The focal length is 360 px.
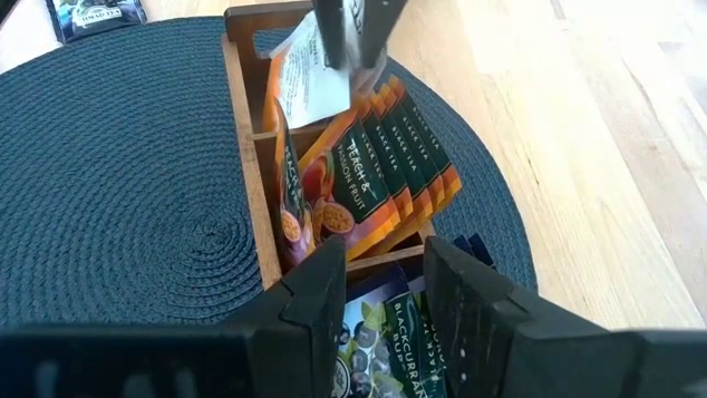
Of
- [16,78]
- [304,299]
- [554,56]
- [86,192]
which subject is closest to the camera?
[304,299]

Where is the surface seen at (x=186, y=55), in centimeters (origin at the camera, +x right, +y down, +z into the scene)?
(-12.8, -11.0, 27.6)

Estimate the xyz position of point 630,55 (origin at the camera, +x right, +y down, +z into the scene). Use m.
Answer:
(0.254, -0.132, 0.327)

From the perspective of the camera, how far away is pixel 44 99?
24.4cm

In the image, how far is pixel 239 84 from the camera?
7.92 inches

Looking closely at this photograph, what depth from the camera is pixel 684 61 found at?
1.075 feet

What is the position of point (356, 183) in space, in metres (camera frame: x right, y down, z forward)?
(0.001, -0.007, 0.164)

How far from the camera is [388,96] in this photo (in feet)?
0.571

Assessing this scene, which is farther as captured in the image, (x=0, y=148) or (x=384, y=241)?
(x=0, y=148)

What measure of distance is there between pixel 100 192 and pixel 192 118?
73 millimetres

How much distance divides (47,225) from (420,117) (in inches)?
8.42

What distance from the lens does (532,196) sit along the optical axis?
242 millimetres

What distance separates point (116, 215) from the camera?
209 millimetres

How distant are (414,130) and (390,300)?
3.00 inches

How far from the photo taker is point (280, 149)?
169 mm

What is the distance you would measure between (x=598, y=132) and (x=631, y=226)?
0.081 m

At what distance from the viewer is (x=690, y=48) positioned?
1.112 feet

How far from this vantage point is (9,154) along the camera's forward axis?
222mm

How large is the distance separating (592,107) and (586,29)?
0.106 metres

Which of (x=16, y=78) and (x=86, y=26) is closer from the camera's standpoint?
(x=16, y=78)

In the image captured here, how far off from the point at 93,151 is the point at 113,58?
85 mm

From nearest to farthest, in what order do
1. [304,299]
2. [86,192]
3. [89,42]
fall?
1. [304,299]
2. [86,192]
3. [89,42]

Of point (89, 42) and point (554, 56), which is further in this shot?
point (554, 56)
